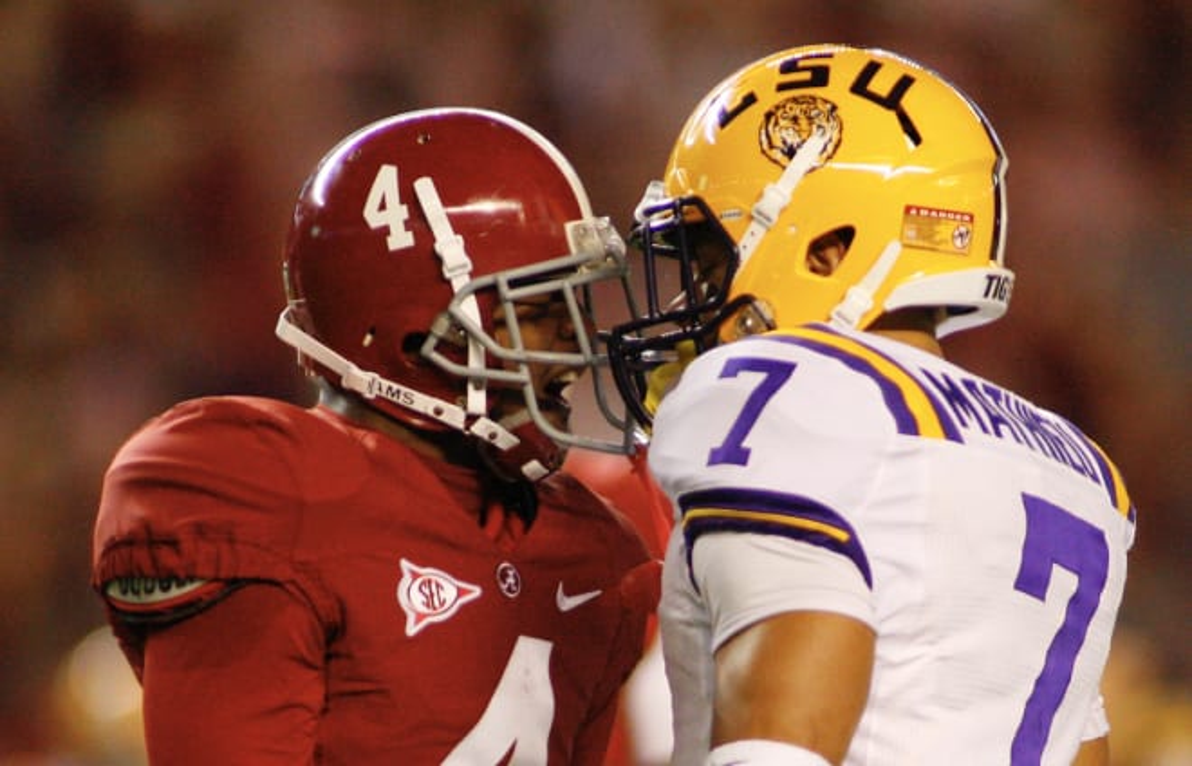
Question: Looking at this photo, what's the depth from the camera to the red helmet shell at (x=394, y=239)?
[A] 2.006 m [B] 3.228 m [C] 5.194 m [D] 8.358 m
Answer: A

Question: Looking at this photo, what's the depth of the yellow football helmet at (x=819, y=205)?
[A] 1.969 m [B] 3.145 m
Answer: A

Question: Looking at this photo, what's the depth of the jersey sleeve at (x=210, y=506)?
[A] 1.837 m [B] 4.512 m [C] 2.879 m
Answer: A

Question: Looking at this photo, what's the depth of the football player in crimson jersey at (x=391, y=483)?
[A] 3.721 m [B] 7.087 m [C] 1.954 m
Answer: C

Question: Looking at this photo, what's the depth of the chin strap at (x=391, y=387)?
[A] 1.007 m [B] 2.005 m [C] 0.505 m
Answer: B

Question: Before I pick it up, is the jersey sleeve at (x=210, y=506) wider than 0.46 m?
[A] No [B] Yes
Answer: A

